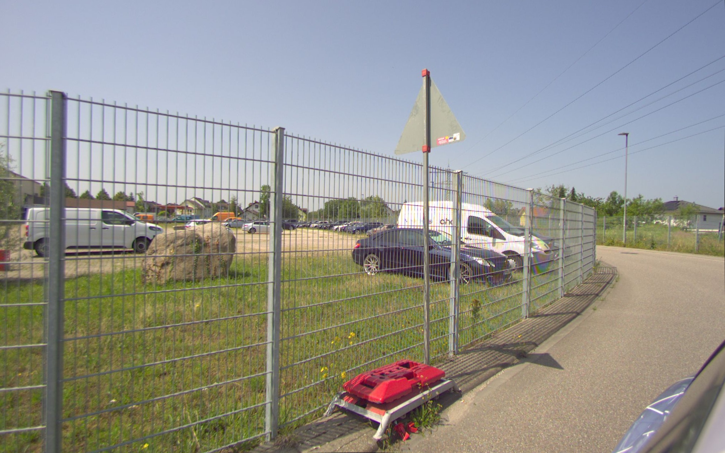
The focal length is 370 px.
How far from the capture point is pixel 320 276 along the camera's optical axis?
32.5 feet

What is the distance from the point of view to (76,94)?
77.2 inches

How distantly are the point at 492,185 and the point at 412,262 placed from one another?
5.08m

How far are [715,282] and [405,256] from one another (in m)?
8.49

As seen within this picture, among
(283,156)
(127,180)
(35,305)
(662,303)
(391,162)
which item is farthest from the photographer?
(662,303)

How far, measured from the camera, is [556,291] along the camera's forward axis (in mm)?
8336

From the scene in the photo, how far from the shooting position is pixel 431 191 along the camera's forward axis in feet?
12.8

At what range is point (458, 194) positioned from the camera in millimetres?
4415

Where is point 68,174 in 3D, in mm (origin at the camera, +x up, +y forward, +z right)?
(237, 1931, -1490)

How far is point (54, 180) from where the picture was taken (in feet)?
6.23

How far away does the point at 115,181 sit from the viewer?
203 centimetres

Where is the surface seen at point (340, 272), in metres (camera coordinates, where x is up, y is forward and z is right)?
(-1.36, 10.51, -0.47)

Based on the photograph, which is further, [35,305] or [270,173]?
[35,305]

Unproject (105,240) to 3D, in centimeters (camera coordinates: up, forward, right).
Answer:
(-75, 1560, -1047)

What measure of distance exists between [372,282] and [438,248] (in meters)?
4.67

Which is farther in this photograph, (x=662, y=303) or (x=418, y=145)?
(x=662, y=303)

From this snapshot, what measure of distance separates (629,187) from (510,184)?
2618cm

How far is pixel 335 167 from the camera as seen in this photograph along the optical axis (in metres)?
2.87

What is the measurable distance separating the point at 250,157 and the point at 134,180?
0.70 m

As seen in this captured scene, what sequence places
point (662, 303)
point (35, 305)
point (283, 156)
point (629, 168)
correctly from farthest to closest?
point (629, 168) → point (662, 303) → point (35, 305) → point (283, 156)

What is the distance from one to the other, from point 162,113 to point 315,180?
41.8 inches

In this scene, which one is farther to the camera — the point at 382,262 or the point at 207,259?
the point at 382,262

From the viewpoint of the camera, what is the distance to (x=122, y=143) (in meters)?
2.05
